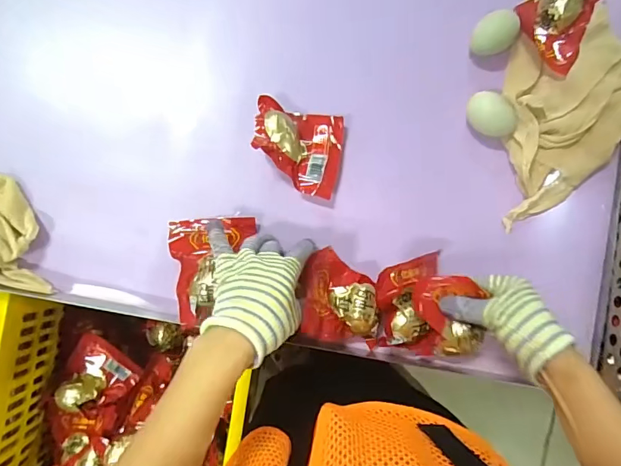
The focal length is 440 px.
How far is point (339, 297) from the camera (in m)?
0.445
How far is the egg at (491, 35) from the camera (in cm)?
51.8
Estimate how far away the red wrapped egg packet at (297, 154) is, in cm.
49.8
